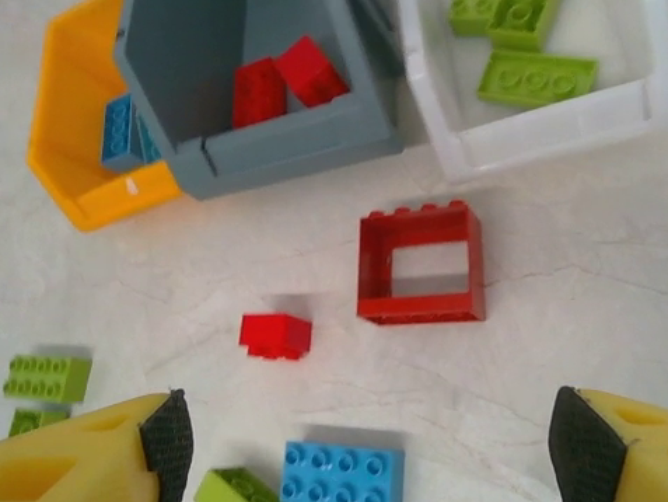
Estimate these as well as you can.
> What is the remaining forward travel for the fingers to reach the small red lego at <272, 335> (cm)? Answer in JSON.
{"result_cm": 18}
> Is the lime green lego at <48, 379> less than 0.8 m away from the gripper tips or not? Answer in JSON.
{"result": true}
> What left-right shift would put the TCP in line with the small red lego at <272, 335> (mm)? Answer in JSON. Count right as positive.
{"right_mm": -53}
